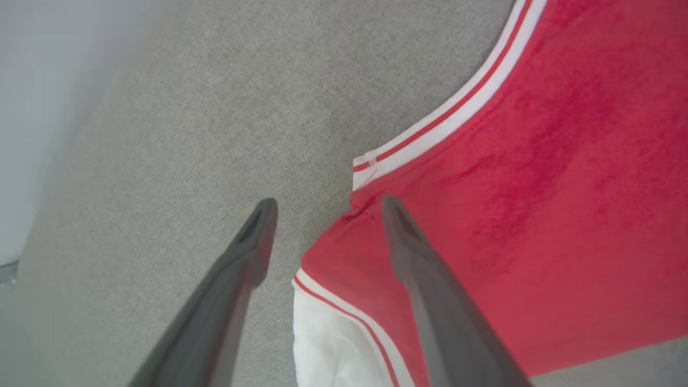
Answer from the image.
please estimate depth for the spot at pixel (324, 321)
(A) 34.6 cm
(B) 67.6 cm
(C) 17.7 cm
C
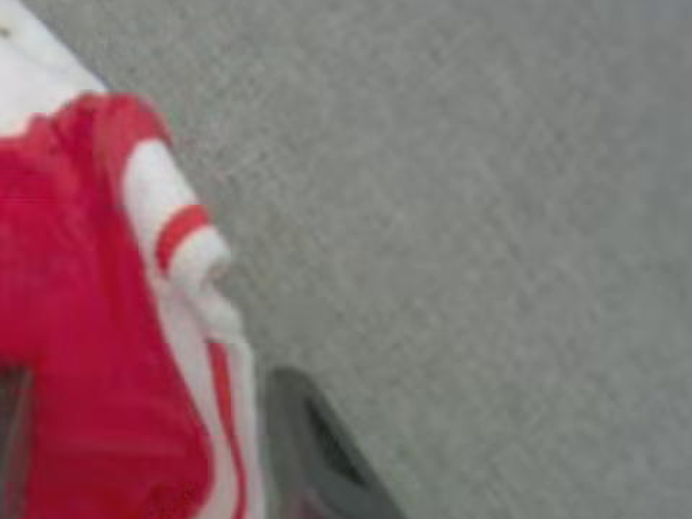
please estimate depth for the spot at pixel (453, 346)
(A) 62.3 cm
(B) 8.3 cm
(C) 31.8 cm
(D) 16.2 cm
D
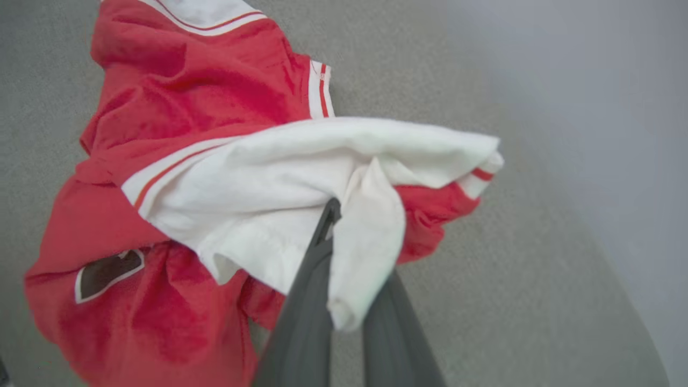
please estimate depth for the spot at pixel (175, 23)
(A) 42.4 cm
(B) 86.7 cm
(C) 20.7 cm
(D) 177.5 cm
C
